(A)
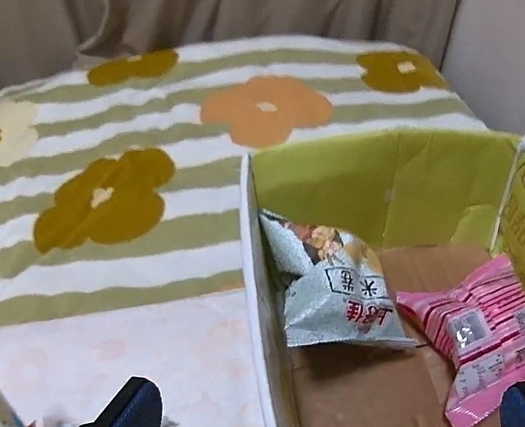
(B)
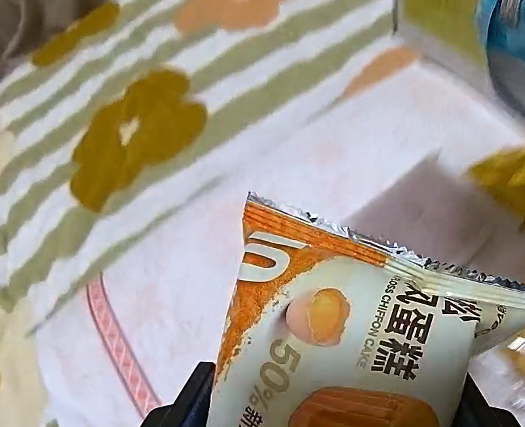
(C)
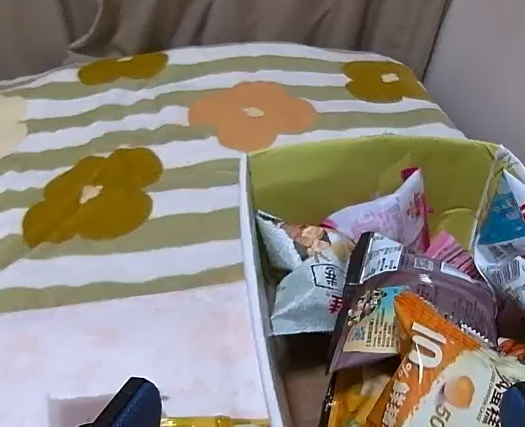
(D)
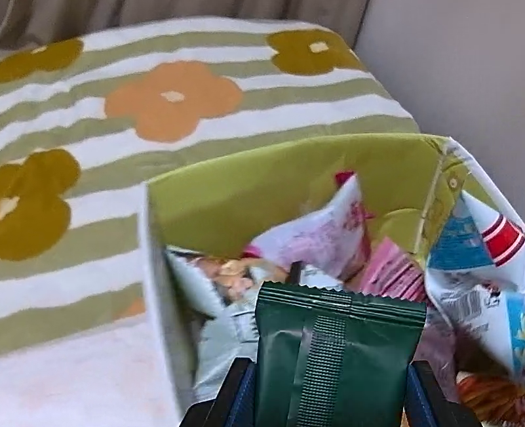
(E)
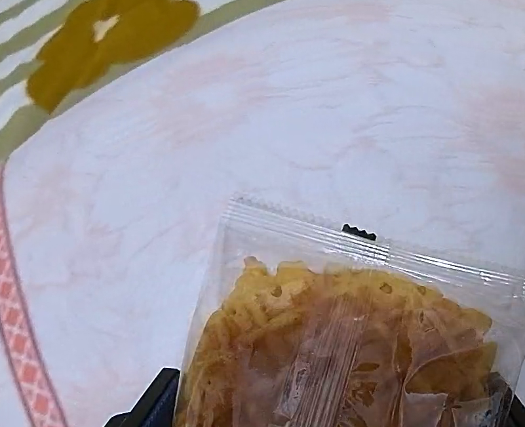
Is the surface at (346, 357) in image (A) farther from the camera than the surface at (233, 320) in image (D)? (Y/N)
Y
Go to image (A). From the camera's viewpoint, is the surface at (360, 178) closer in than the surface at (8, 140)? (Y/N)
Y
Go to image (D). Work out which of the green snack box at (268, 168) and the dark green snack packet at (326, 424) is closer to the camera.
the dark green snack packet
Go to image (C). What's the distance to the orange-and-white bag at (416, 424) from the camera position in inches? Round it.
about 6 in
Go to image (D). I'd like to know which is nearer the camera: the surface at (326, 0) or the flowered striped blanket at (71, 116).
the flowered striped blanket at (71, 116)
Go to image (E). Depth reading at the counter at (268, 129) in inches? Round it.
about 6 in
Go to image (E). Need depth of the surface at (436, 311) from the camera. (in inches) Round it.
about 4 in
